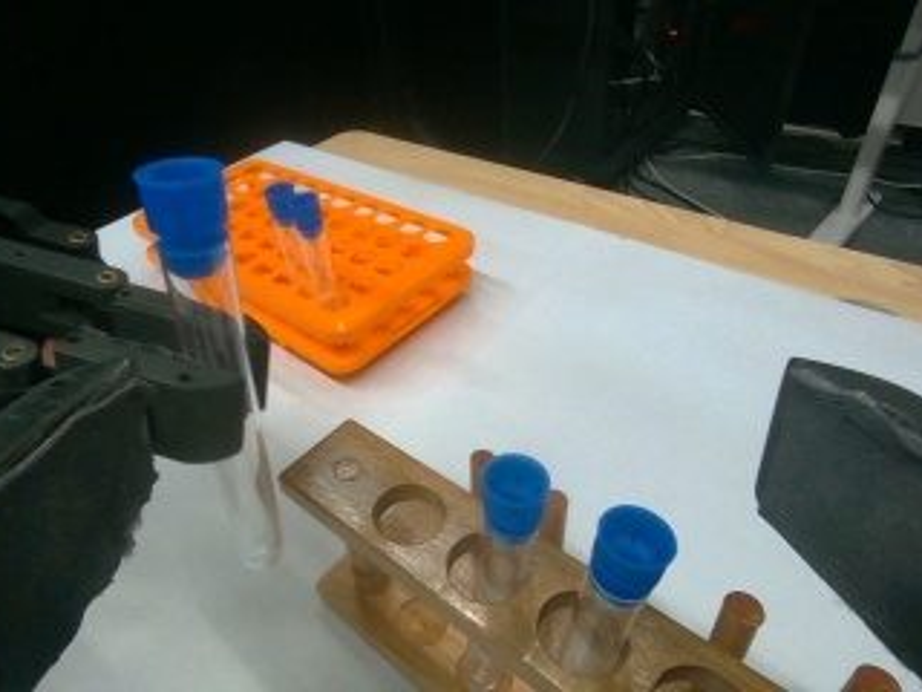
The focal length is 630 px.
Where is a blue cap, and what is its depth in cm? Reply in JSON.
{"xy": [638, 540], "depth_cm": 13.9}
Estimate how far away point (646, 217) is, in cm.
51.5
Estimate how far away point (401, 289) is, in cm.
36.1
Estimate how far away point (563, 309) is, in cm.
40.1
